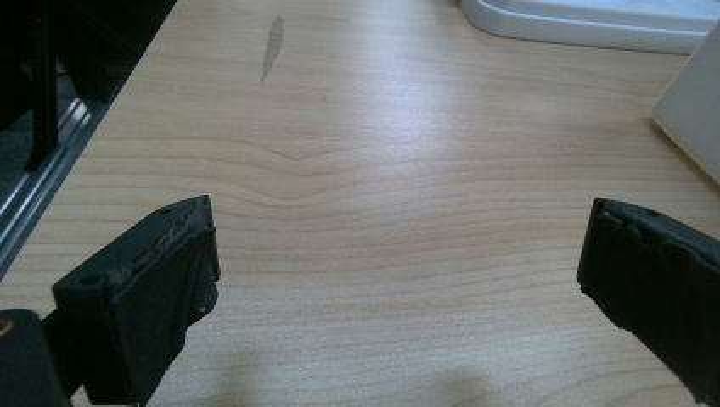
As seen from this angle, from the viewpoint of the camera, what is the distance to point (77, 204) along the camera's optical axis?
135 millimetres

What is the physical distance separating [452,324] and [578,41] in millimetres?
287

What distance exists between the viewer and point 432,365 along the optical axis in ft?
0.367

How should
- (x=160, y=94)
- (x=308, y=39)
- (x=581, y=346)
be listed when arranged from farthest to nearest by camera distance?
(x=308, y=39), (x=160, y=94), (x=581, y=346)

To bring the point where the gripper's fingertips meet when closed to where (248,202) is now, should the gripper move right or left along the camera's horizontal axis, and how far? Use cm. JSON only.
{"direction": "left", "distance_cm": 5.4}

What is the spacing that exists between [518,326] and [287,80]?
0.554ft

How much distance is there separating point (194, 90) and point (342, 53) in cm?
9.6

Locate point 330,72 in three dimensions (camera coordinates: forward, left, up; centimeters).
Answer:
(22.1, 1.8, 7.9)

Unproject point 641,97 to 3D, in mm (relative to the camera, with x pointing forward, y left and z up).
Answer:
(253, -194, 74)

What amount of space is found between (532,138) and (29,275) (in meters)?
0.224

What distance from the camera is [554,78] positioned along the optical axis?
0.254 metres

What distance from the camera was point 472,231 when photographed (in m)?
0.150

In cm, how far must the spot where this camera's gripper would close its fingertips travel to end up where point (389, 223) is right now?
3.7

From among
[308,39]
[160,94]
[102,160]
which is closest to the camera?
[102,160]

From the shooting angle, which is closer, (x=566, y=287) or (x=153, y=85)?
(x=566, y=287)

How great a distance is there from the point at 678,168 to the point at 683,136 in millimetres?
19

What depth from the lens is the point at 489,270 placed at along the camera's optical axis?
0.138 m

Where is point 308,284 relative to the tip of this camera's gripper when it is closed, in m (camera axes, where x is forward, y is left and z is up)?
(0.013, 0.027, -0.025)

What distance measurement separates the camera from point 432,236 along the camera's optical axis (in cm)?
14.6

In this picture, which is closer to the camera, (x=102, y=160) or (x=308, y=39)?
(x=102, y=160)

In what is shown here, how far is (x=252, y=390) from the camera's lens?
0.101 m

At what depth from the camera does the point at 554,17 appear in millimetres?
285

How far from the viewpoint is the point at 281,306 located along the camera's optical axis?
0.389 ft

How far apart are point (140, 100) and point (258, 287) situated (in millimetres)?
123

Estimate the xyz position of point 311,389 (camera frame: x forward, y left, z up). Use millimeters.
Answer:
(103, 14, -52)

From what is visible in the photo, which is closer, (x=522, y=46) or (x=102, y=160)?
(x=102, y=160)

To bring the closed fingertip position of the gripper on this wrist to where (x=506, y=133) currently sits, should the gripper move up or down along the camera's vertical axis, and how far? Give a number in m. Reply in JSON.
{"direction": "up", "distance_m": 0.041}
